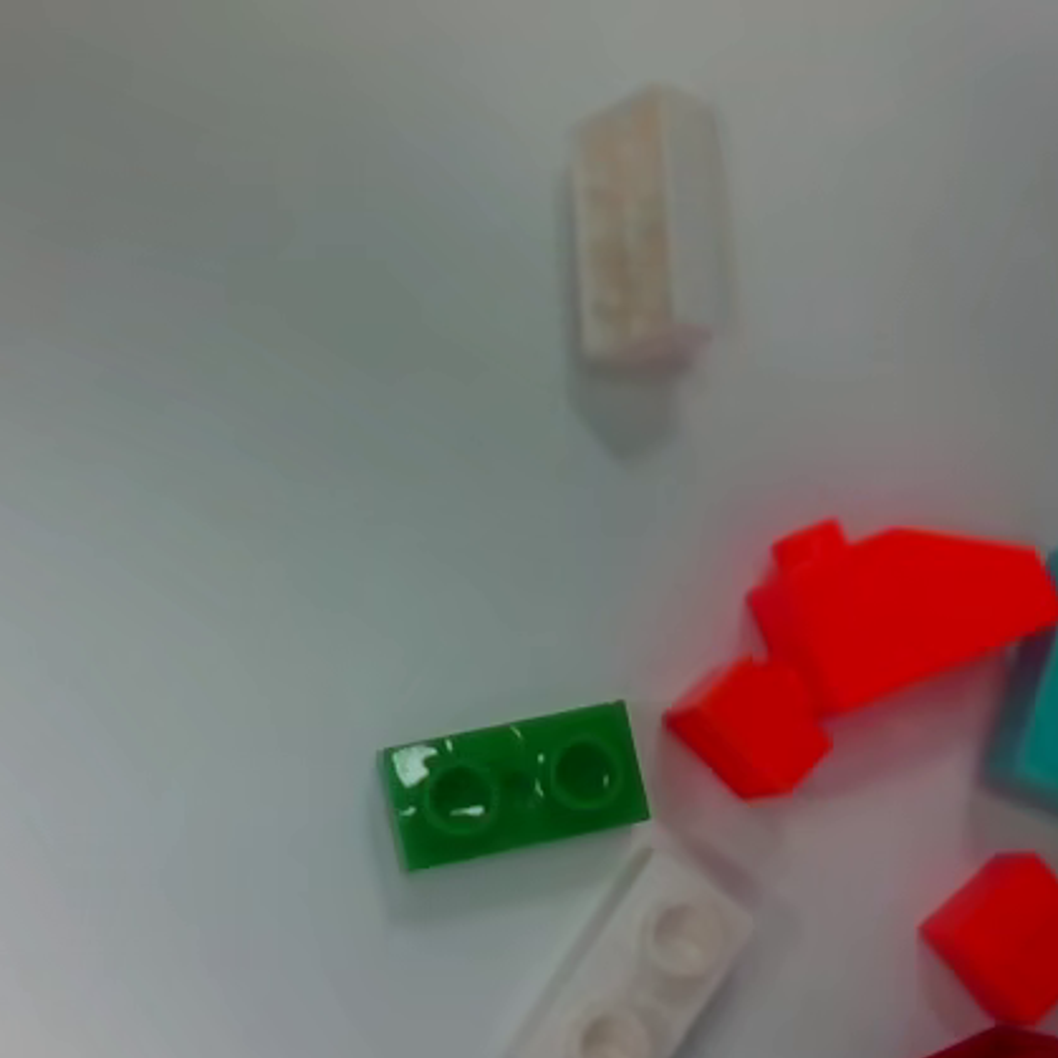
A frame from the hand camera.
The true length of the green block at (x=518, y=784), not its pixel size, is 31 mm.
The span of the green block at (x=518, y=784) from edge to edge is 15 mm.
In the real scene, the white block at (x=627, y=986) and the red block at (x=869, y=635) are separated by 53 mm, point to point.
